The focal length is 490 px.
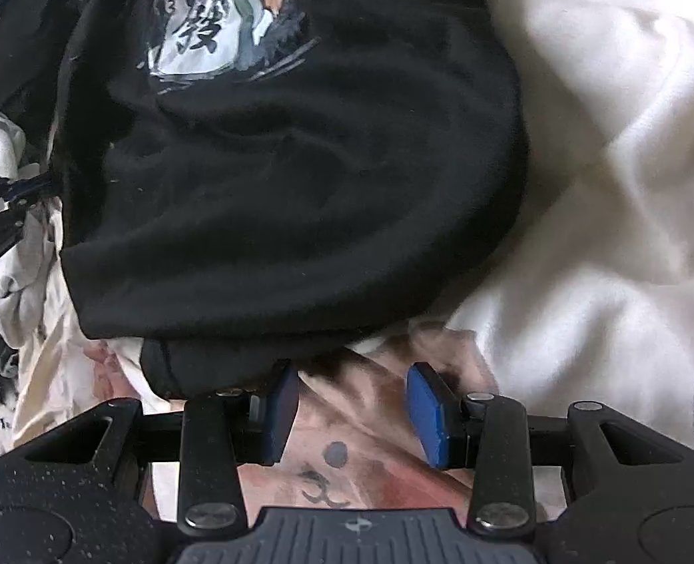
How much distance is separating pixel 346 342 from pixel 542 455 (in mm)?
105

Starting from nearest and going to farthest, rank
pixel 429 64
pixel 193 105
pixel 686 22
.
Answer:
pixel 686 22 → pixel 429 64 → pixel 193 105

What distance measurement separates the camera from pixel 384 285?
16.0 cm

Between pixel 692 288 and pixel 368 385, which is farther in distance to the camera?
pixel 368 385

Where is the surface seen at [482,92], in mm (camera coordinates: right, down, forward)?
(42, -58, 142)

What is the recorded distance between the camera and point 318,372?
0.196m

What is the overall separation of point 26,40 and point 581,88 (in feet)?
2.214

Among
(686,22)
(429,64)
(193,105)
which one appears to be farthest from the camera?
(193,105)

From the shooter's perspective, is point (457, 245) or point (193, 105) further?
point (193, 105)

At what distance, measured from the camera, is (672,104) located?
10.7 centimetres

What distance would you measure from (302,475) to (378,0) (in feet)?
0.619

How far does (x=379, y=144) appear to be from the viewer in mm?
177

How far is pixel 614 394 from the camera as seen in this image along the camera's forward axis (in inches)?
4.86

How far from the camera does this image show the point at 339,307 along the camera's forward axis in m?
0.170

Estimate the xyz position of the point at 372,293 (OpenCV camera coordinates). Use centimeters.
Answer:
(0.8, 0.4, 16.3)

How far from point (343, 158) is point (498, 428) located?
131 millimetres

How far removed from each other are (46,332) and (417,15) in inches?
21.20

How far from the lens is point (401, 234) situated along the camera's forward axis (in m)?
0.161

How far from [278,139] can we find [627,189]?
0.150 metres

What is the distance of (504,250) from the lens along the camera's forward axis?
0.149 meters

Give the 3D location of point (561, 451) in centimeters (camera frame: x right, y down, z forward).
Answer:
(4.0, 3.2, 8.4)

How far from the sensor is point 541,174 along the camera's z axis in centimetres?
14.5
